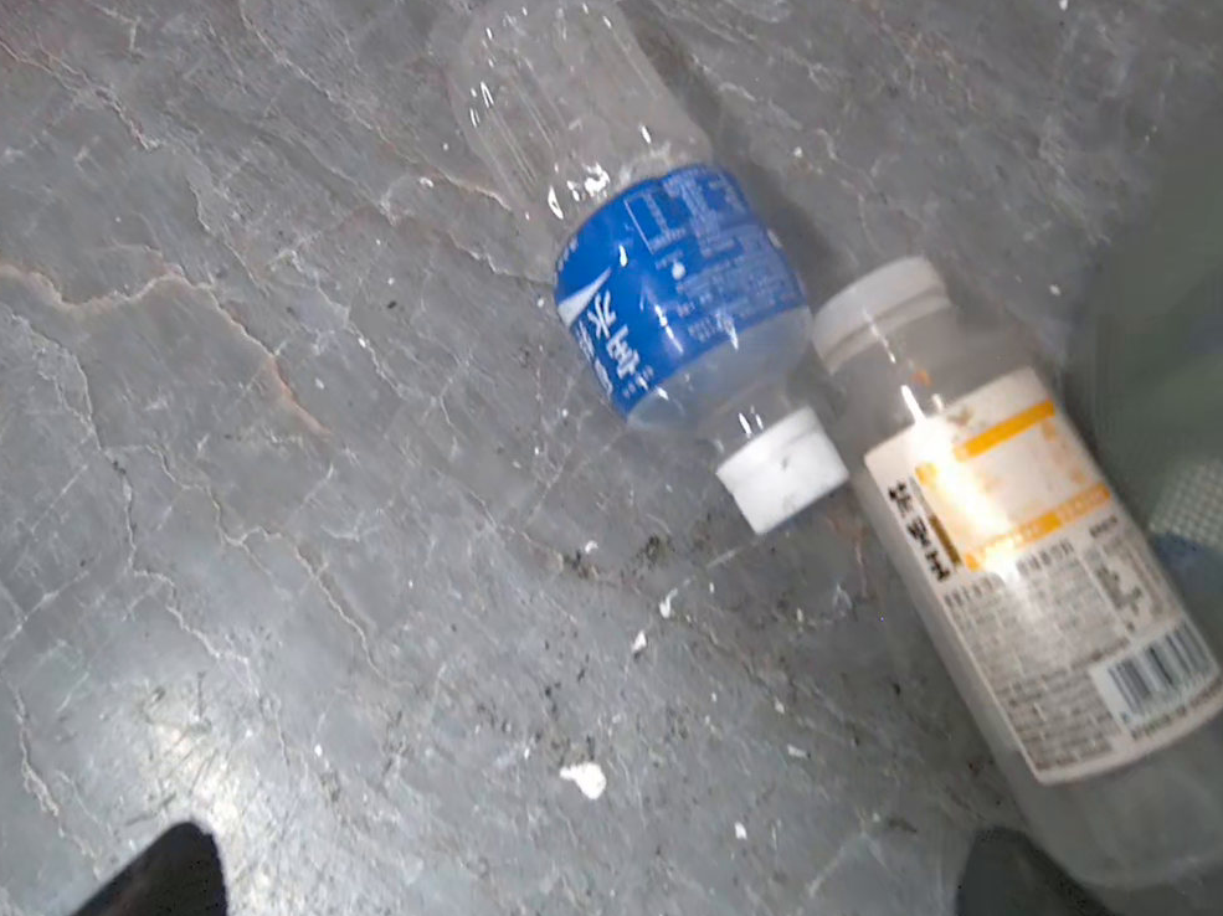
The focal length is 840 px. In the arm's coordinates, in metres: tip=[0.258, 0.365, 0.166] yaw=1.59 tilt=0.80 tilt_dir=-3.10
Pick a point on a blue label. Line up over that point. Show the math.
Blue label: pixel (677, 272)
Spot straight below the gripper: (594, 757)
Error right in the picture ≈ 0.021 m
Error up in the picture ≈ 0.112 m
Picture right, in the arm's axes = (cos(yaw), sin(yaw)) = (cos(1.59), sin(1.59)) = (-0.019, 1.000)
Picture up, in the arm's axes = (-sin(yaw), cos(yaw)) = (-1.000, -0.019)
Move = error right * picture right + error up * picture up = 0.021 * (-0.019, 1.000) + 0.112 * (-1.000, -0.019) = (-0.112, 0.019) m
Goal = tip + move = (0.258, 0.365) + (-0.112, 0.019) = (0.146, 0.384) m
Distance to move = sqrt((-0.112)^2 + 0.019^2) = 0.114 m
Lined up already (within 0.02 m)? 0.114 >= 0.02, so no
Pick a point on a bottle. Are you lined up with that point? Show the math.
Bottle: pixel (1140, 763)
Spot straight below the gripper: (594, 757)
Error right in the picture ≈ 0.122 m
Error up in the picture ≈ 0.003 m
Picture right, in the arm's axes = (cos(yaw), sin(yaw)) = (cos(1.59), sin(1.59)) = (-0.019, 1.000)
Picture up, in the arm's axes = (-sin(yaw), cos(yaw)) = (-1.000, -0.019)
Move = error right * picture right + error up * picture up = 0.122 * (-0.019, 1.000) + 0.003 * (-1.000, -0.019) = (-0.005, 0.122) m
Goal = tip + move = (0.258, 0.365) + (-0.005, 0.122) = (0.253, 0.487) m
Distance to move = sqrt((-0.005)^2 + 0.122^2) = 0.122 m
Lined up (within 0.02 m)? 0.122 >= 0.02, so no
